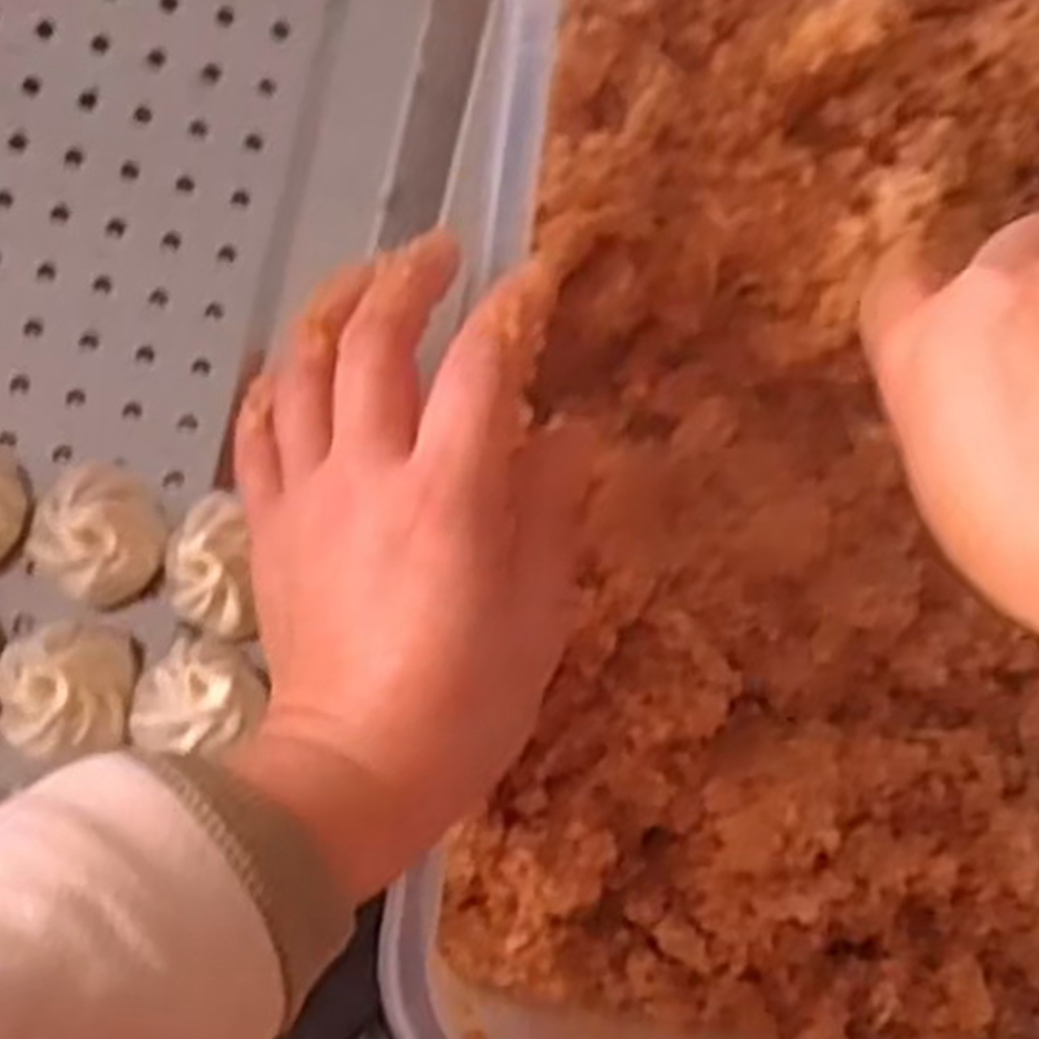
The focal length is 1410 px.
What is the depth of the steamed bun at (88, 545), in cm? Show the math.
Edge pixels: (95, 462), (95, 609)
Real size: about 4.2 cm
Size in the image = 609 - 462 = 147 px
Depth = focal length * real size / size in the image = 1410 * 4.2 / 147 = 40.3 cm
